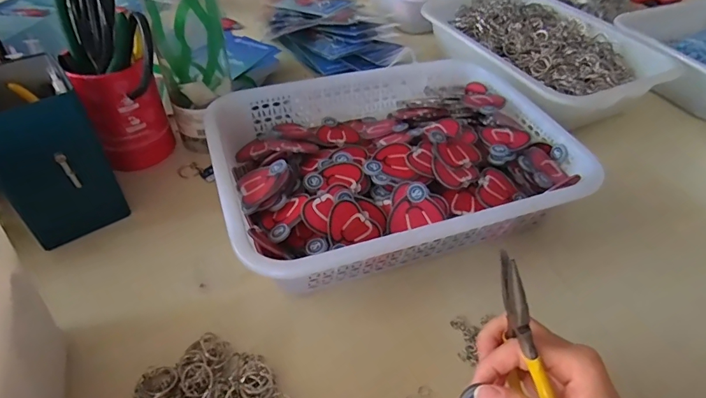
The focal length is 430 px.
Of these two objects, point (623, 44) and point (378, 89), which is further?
point (623, 44)

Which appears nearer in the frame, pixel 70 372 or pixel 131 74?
pixel 70 372

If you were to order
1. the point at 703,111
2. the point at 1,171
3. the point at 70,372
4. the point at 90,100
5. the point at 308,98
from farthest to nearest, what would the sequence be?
the point at 703,111 > the point at 308,98 > the point at 90,100 > the point at 1,171 > the point at 70,372

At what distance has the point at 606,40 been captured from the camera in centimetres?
64.1

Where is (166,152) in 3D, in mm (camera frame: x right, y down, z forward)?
(-228, -57, 529)

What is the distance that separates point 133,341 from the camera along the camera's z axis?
359mm

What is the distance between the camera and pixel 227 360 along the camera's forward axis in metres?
0.345

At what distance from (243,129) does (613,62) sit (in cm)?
52.8

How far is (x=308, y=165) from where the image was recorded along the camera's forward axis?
0.447 m

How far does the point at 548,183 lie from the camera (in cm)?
42.0

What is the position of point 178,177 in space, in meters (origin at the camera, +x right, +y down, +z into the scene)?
(-0.205, -0.025, 0.506)

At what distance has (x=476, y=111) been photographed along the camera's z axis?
0.493 meters

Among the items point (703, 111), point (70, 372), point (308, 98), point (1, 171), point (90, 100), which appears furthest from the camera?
point (703, 111)

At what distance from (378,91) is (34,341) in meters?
0.424

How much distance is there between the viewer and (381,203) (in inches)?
15.93

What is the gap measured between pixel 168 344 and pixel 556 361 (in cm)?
29.2

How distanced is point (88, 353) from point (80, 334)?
2.0 cm

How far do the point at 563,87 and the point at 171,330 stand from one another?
1.822ft

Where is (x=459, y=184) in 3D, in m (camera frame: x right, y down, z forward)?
(0.100, -0.013, 0.405)

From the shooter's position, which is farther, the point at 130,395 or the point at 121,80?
the point at 121,80

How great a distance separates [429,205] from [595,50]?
0.424 metres

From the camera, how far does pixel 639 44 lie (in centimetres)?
62.7

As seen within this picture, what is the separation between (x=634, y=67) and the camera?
64.7cm
